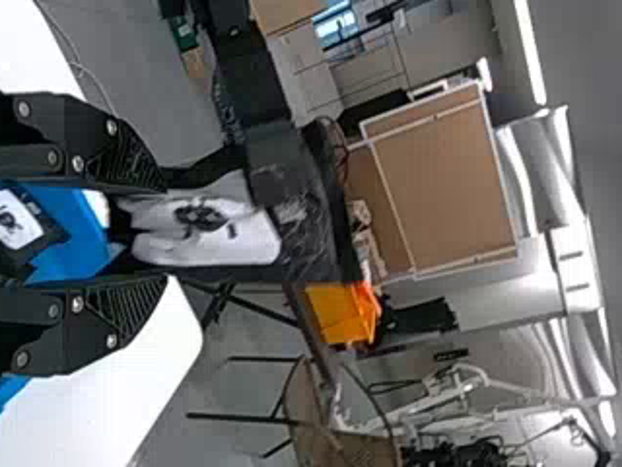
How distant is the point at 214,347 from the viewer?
2170 mm

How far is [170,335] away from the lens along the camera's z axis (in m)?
0.655

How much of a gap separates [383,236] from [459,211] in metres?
0.652

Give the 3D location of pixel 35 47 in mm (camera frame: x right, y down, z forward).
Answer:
(-377, -255, 558)

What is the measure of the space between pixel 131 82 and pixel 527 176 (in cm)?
362.6

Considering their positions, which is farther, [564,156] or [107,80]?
[564,156]

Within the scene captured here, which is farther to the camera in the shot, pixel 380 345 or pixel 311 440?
pixel 380 345

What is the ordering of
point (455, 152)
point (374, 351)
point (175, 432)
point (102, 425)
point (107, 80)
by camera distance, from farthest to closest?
point (374, 351) → point (455, 152) → point (107, 80) → point (175, 432) → point (102, 425)

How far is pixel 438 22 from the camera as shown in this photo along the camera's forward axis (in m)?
5.440

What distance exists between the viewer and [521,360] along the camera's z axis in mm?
4853

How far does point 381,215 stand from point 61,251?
3.246 m

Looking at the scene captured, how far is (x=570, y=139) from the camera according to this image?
400.9 centimetres

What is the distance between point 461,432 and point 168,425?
3.374m

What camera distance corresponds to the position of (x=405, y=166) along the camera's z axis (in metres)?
3.432

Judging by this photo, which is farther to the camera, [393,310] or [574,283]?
[393,310]

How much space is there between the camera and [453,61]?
218.48 inches

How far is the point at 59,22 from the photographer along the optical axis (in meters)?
1.831

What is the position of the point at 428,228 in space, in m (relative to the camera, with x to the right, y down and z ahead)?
(0.989, -0.042, 3.605)

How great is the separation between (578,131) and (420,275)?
211.1 centimetres

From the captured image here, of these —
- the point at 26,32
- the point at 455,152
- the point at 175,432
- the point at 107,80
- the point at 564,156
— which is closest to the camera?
the point at 26,32

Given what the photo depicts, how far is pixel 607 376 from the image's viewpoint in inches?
185.95

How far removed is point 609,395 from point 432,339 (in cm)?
196.0

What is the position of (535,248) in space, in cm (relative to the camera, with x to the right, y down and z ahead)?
(261.8, 17.0, 500.8)
